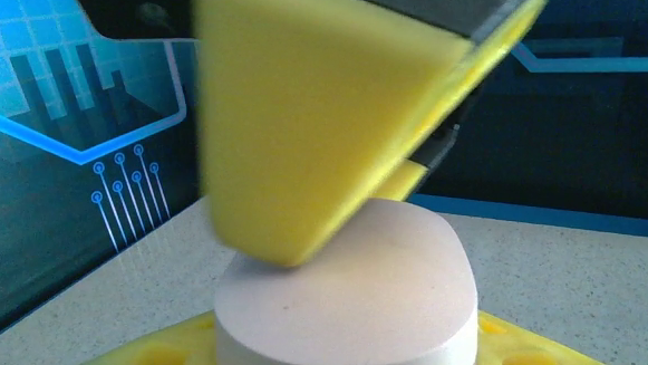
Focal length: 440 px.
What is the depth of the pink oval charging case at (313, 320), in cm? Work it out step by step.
Physical size ≈ 3.5 cm
Edge pixels: (215, 320), (476, 320)
Size in pixels = 476 - 215 = 261 px
Depth = focal length * physical size / size in pixels = 440 * 3.5 / 261 = 5.9 cm
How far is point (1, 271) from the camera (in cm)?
53.0
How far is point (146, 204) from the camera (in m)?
0.717
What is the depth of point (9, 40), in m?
0.516
